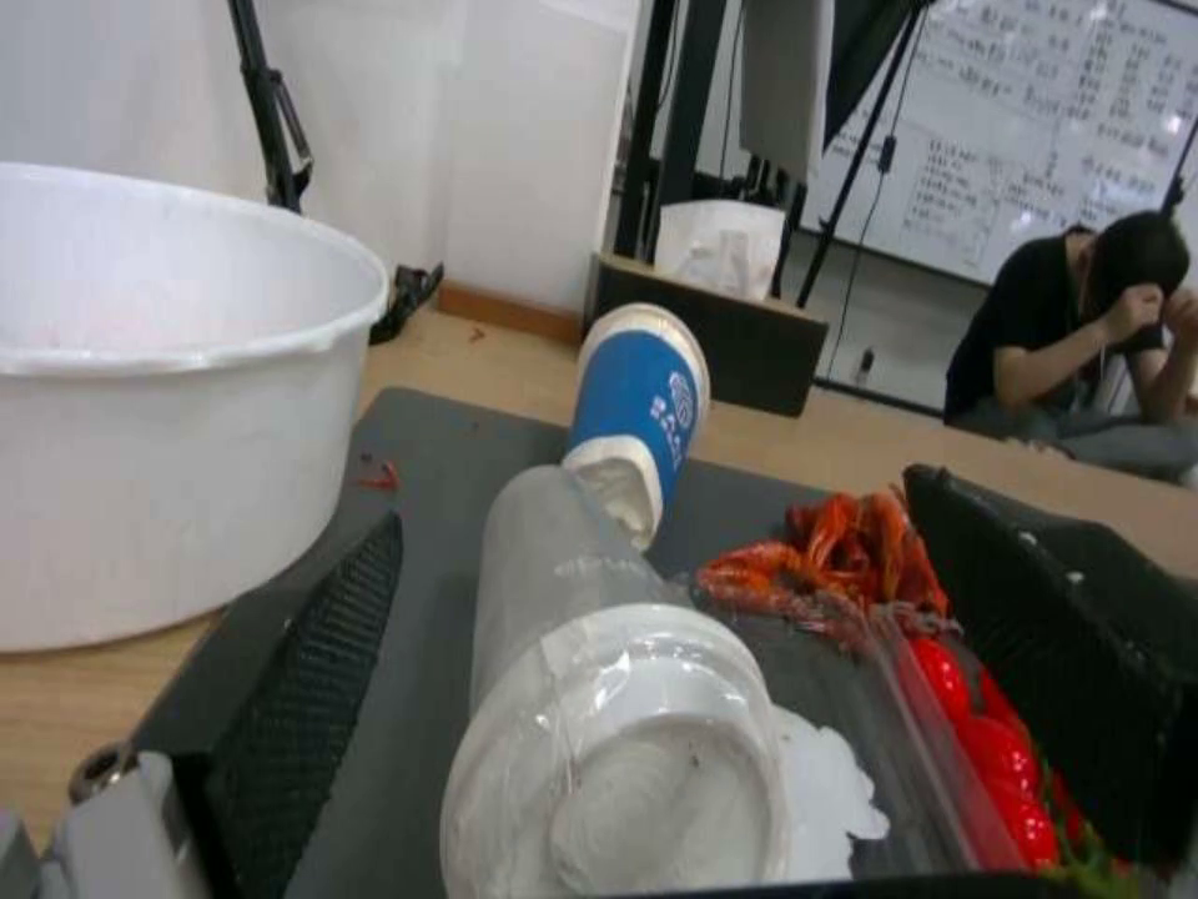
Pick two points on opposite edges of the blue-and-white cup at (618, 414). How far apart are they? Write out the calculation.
Real span ≈ 7.2 cm
Opposite edges: (578, 397), (689, 445)
Apparent span = √((689 - 578)² + (445 - 397)²) = 121 px
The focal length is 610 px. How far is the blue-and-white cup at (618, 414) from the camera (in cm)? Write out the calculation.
Depth = focal length · real span / apparent span = 610 · 7.2 / 121 = 36.3 cm
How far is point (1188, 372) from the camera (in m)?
1.506
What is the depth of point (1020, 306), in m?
1.768
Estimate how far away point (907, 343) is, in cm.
287.6
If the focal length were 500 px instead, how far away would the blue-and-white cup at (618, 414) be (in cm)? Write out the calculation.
Depth = focal length · real span / apparent span = 500 · 7.2 / 121 = 29.8 cm
